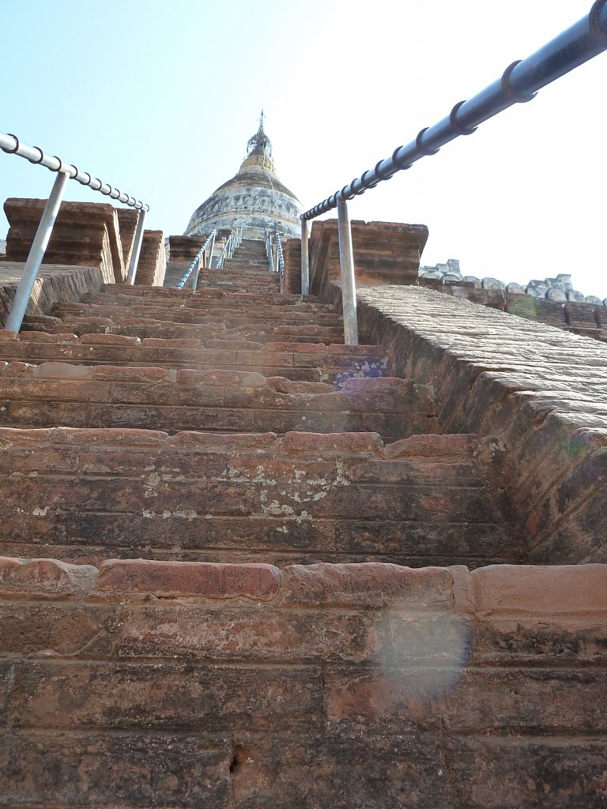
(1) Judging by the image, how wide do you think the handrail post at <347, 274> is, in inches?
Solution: Roughly 2.2 inches.
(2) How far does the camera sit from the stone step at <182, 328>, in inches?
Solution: Roughly 148.1 inches.
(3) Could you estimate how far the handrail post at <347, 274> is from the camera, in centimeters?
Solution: Around 392.4 centimeters.
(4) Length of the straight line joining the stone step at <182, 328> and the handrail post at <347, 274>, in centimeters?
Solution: 86.0 centimeters or so.
